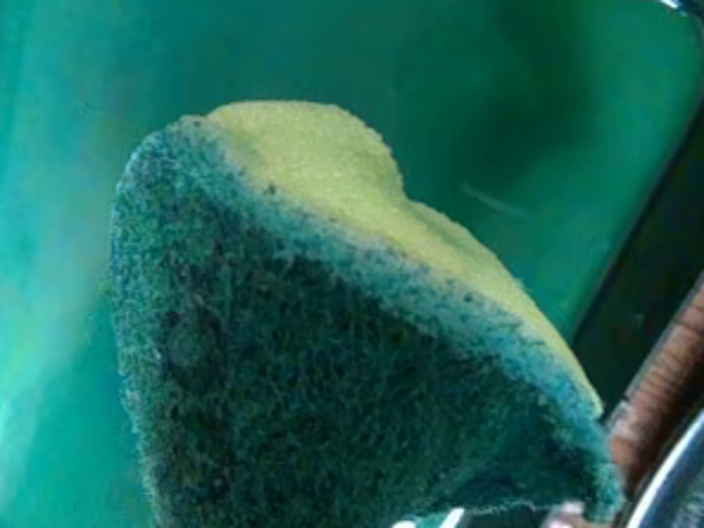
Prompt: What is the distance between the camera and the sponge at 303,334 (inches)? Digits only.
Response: 2.6

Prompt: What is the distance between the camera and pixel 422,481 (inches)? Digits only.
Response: 2.8

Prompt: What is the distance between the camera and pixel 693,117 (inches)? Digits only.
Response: 6.9

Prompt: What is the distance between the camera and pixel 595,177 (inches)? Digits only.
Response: 7.4

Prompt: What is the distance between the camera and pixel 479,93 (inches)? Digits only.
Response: 7.3

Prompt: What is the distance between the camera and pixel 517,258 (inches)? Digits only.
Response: 7.8

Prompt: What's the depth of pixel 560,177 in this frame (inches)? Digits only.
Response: 7.4

